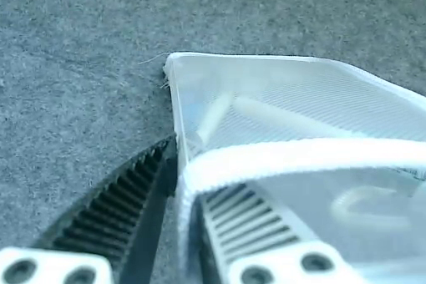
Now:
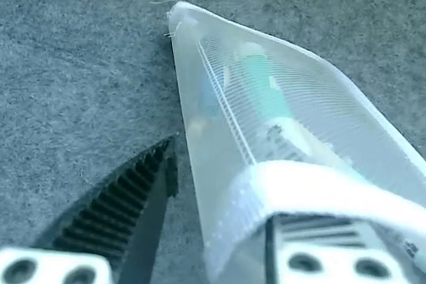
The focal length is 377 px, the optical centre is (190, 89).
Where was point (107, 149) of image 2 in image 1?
[115, 160]
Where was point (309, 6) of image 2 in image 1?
[312, 21]
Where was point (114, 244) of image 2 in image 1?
on the gripper
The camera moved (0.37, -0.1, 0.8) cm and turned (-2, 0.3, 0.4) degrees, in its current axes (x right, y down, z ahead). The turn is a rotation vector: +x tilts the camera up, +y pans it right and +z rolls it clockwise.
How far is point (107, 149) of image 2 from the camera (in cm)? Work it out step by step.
In image 1: (115, 160)
Lens distortion: small
Without the rotation = (115, 160) rotated by (2, -0.3, -0.4) degrees = (114, 147)
Parallax in x = 114 - 107 = 7 px, too small to triangulate
Depth by eye ≈ 27.3 cm
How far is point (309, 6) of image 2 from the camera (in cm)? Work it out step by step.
In image 1: (312, 21)
Lens distortion: small
Without the rotation = (312, 21) rotated by (2, -0.3, -0.4) degrees = (310, 7)
Parallax in x = 310 - 309 = 1 px, too small to triangulate
Depth by eye ≈ 31.4 cm
